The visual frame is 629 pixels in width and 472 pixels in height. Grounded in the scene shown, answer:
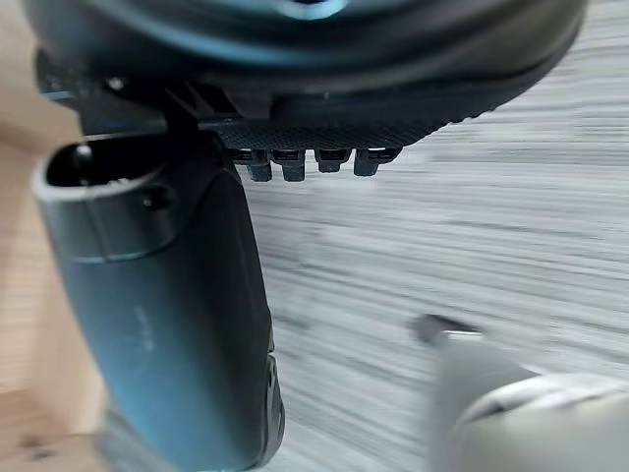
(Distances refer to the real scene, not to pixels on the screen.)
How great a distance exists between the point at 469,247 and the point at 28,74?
787 mm

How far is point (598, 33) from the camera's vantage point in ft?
1.616

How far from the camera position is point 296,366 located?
2.103 ft

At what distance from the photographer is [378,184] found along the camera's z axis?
0.623 meters

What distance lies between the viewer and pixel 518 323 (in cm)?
47.9

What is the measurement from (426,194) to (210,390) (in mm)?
573

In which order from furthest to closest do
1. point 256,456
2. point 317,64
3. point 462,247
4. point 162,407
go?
point 462,247
point 256,456
point 162,407
point 317,64

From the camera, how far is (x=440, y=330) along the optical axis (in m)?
0.527

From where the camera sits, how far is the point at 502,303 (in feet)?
1.619

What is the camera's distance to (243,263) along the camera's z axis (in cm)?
7.0

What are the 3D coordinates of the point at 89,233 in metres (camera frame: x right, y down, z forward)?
(-0.038, -0.001, 0.048)

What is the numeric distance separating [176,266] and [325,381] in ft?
2.046

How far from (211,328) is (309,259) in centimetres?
60.4

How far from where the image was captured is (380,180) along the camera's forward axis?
624mm

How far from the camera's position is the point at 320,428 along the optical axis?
0.596 metres

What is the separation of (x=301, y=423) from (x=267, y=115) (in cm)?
69.4

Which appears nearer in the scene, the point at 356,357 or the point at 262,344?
the point at 262,344

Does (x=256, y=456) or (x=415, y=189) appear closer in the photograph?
(x=256, y=456)

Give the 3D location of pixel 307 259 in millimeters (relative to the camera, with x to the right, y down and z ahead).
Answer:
(-31, 46, 670)

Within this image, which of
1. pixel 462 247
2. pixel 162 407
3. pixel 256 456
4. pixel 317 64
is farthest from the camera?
pixel 462 247

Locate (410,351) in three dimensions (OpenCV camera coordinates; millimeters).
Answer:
(165, 208, 544)

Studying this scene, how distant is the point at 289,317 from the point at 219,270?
0.630 meters

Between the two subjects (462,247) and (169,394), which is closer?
(169,394)
